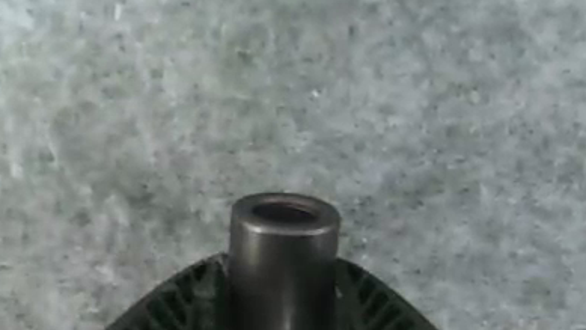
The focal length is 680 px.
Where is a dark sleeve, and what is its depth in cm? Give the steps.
Position in the image: (280, 321)
Opposite edges: (228, 303), (335, 307)
Size in the image = √((335 − 228)² + (307 − 303)²) = 107 px
True size ≈ 1.8 cm
Depth = focal length × true size / size in the image = 680 × 1.8 / 107 = 11.4 cm
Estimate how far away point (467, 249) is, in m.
0.134
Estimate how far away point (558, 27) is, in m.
0.125
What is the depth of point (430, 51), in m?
0.128
